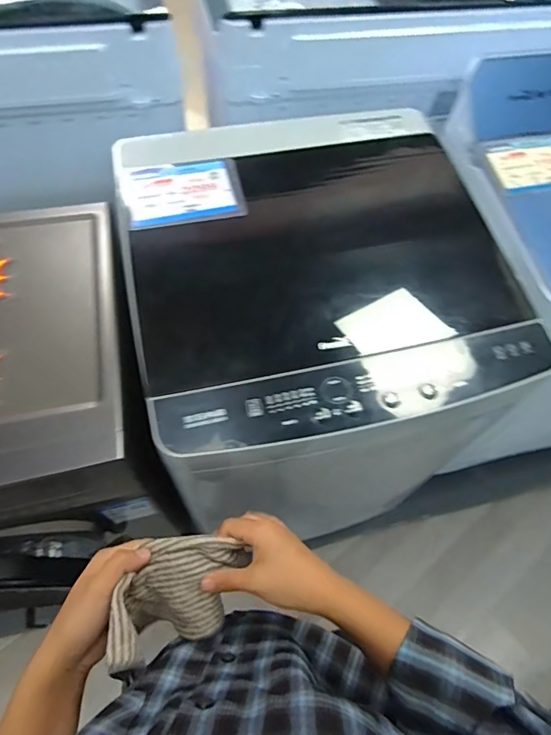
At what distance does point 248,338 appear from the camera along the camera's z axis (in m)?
0.555

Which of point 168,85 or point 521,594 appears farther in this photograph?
point 521,594

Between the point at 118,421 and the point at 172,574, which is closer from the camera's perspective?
the point at 172,574

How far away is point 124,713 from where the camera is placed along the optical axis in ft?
1.010

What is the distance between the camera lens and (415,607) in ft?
4.601

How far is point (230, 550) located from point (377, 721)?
0.617 ft

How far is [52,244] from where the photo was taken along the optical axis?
26.40 inches

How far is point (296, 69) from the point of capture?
0.841 meters

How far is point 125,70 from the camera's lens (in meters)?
0.802

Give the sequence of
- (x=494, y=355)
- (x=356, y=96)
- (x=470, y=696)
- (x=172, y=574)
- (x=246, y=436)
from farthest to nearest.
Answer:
(x=356, y=96) > (x=494, y=355) > (x=246, y=436) > (x=172, y=574) > (x=470, y=696)

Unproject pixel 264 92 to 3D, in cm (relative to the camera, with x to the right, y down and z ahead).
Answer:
(-2.1, -52.5, 85.6)

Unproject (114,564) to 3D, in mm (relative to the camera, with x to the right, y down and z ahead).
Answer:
(-138, 169, 384)

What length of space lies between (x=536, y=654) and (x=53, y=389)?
5.024 ft

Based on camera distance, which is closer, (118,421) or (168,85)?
(118,421)

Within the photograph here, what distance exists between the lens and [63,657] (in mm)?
364

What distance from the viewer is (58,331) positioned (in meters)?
0.583

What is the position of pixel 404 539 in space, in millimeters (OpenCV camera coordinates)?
(419, 558, 1456)

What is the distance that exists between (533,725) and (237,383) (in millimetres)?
384

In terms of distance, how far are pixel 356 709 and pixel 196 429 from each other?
0.296 metres

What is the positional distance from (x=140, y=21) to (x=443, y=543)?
1562mm

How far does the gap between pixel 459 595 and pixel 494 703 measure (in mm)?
1266

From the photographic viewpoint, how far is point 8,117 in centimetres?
81.5

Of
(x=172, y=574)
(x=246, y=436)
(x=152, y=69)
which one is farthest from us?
(x=152, y=69)
